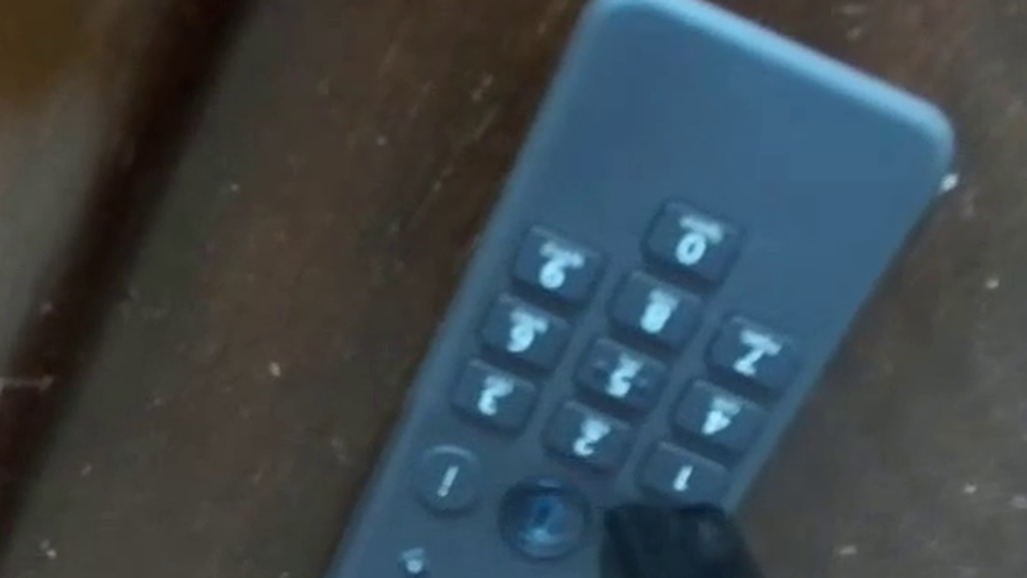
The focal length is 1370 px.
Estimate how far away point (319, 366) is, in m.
0.202
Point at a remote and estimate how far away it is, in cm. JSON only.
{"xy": [729, 170], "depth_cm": 15.8}
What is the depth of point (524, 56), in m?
0.181
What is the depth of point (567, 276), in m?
0.165
